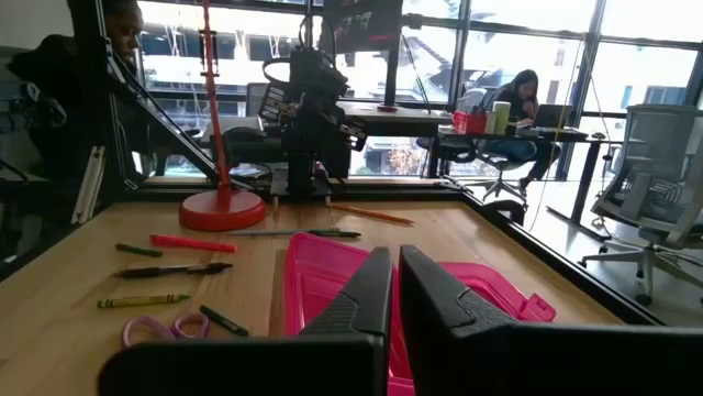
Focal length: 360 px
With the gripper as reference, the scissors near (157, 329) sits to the left.
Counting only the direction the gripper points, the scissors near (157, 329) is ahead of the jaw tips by 190mm.
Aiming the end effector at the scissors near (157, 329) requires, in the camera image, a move down.
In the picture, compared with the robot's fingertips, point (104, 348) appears lower.
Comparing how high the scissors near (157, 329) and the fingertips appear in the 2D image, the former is lower.
